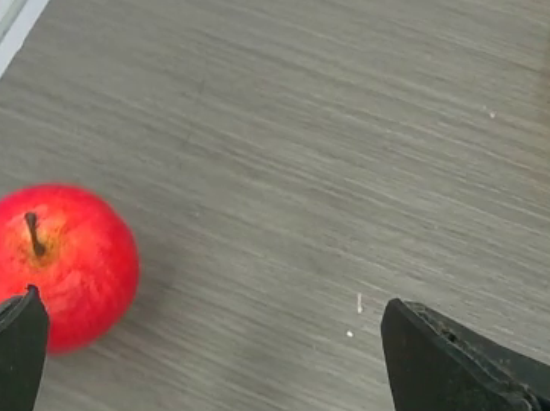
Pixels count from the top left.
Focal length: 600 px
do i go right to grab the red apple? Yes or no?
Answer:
no
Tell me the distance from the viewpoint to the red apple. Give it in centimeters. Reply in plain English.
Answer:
It's about 25.5 centimetres away.
